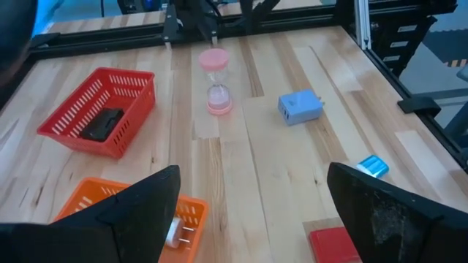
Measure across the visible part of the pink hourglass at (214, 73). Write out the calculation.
True span ≈ 10.7 cm
Opposite edges: (213, 48), (218, 114)
Span in pixels = sqrt((218 - 213)^2 + (114 - 48)^2) = 66 px
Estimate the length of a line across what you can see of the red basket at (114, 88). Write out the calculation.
True span ≈ 12.0 cm
Opposite edges: (75, 90), (137, 130)
Span in pixels = sqrt((137 - 75)^2 + (130 - 90)^2) = 74 px
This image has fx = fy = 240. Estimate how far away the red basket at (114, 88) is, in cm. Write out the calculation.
Distance from the camera = focal length * true span / span in pixels = 240 * 12.0 / 74 = 38.9 cm
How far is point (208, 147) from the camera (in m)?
0.36
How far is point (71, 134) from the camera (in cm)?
36.7
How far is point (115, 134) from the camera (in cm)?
32.3
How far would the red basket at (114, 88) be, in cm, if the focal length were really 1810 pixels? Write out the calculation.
Distance from the camera = focal length * true span / span in pixels = 1810 * 12.0 / 74 = 293.5 cm
